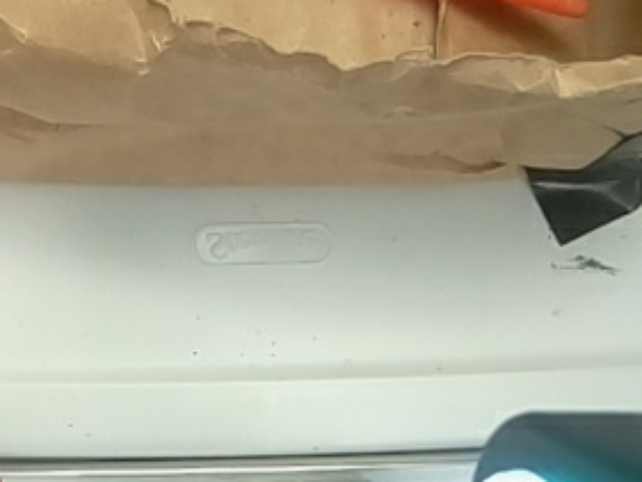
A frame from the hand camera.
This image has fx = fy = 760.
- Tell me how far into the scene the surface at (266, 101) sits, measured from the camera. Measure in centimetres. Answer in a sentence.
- The distance between the lens and the surface at (266, 101) is 15.7 centimetres.
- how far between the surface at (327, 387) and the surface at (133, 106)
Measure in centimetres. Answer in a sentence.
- The actual distance between the surface at (327, 387) and the surface at (133, 106) is close to 14.4 centimetres.
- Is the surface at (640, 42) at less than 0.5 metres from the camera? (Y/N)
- Y
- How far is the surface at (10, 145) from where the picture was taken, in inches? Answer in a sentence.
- Measured from the camera, the surface at (10, 145) is 8.7 inches away.
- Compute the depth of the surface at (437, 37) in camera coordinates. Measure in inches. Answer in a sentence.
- The distance from the camera to the surface at (437, 37) is 11.1 inches.
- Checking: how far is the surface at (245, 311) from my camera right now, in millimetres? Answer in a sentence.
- The distance from the camera to the surface at (245, 311) is 267 millimetres.
